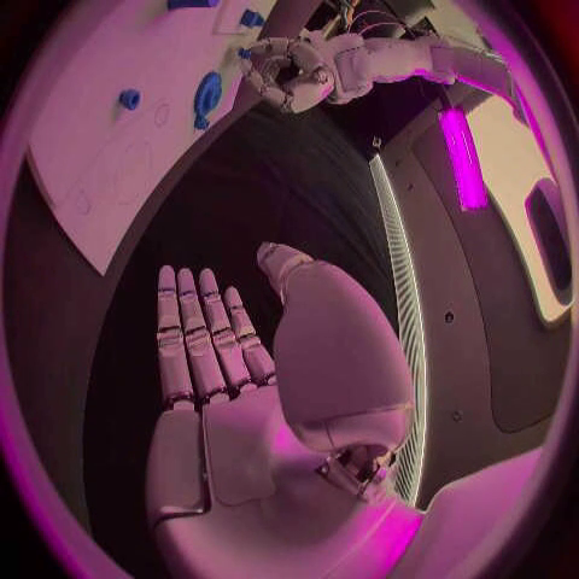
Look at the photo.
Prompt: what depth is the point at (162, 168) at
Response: approx. 17.2 centimetres

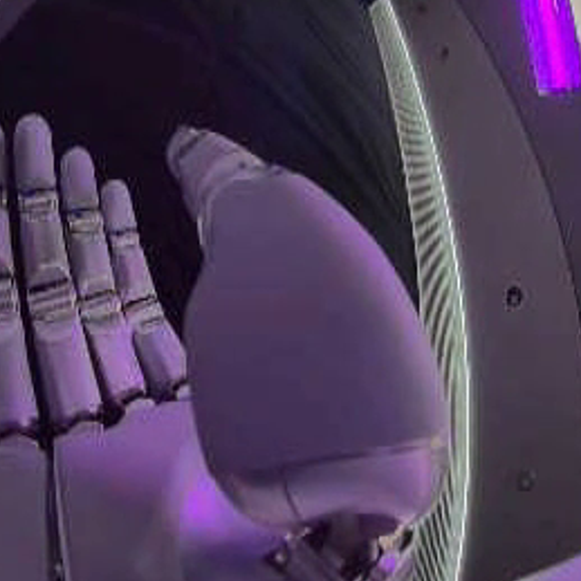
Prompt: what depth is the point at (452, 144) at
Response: approx. 189.7 centimetres

